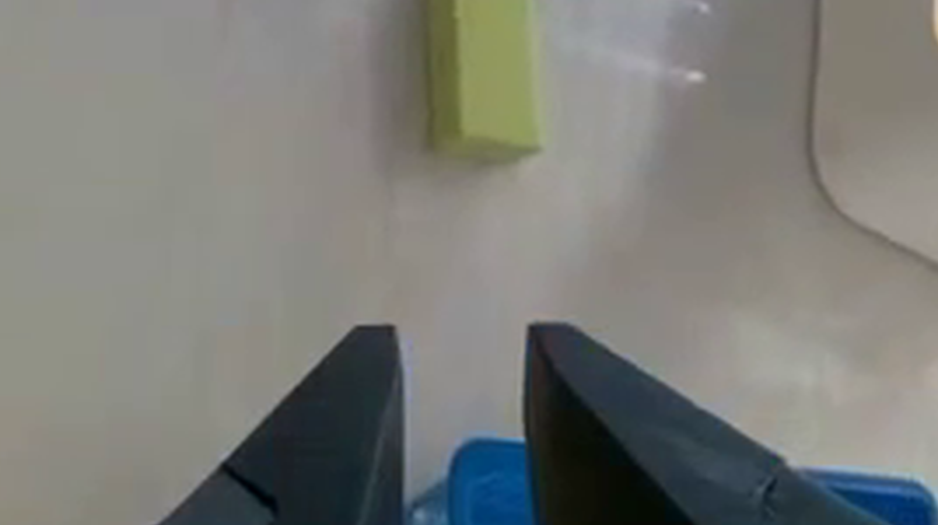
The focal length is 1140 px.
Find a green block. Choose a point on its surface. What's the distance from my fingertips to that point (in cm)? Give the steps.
Where the fingertips would meet: pixel (490, 384), depth ~ 10.9 cm
Green block: pixel (481, 47), depth ~ 33.2 cm
Forward = object depth - fingertip depth = 33.2 - 10.9 = 22.3 cm
Right of the fingertips ~ 1.9 cm
Down from the fingertips ~ -6.0 cm
Distance = sqrt(forward**2 + right**2 + down**2) = sqrt(22.3**2 + 1.9**2 + (-6.0)**2) = 23.2 cm
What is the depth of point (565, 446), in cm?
8.9
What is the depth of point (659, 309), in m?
0.353
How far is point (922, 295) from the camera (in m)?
0.412
